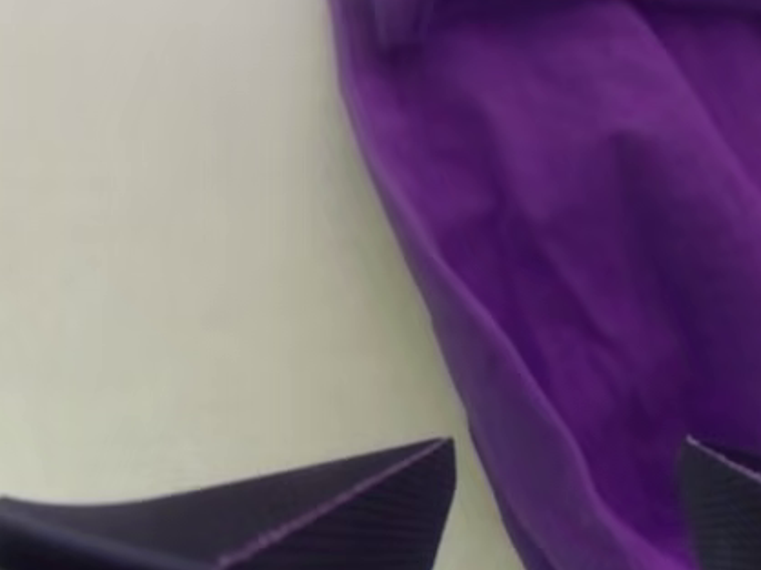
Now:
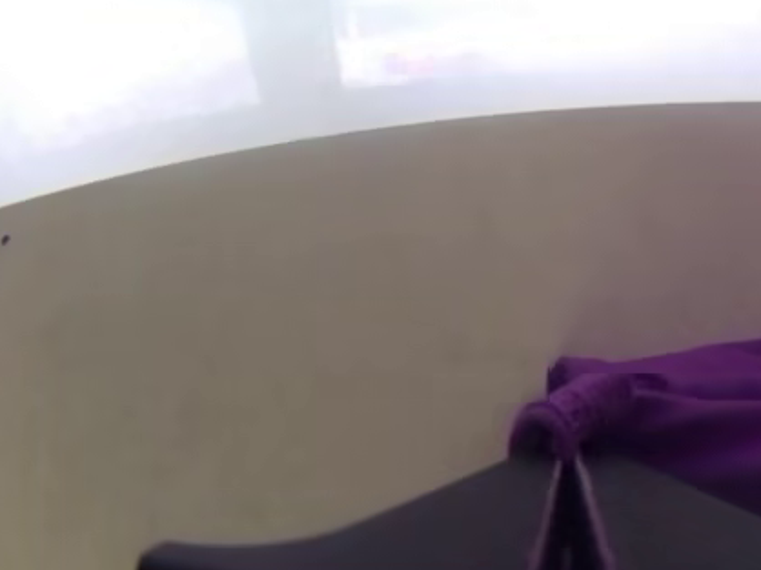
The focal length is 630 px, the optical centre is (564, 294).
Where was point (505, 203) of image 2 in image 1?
out of view
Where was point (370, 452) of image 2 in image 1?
out of view
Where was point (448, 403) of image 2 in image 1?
out of view
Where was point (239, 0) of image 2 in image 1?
out of view
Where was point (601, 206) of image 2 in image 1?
out of view
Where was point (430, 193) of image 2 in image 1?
out of view
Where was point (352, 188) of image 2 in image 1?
out of view
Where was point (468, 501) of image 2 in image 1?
on the gripper
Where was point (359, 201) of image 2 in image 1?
out of view
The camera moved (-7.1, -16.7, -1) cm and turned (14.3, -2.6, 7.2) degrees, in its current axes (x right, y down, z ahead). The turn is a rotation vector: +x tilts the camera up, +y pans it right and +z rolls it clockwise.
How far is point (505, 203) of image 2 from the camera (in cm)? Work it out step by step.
Same point in image 1: out of view, so can't triangulate
Depth by eye ≈ 31.0 cm
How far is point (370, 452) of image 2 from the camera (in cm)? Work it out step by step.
Same point in image 1: out of view, so can't triangulate
Depth by eye ≈ 24.4 cm
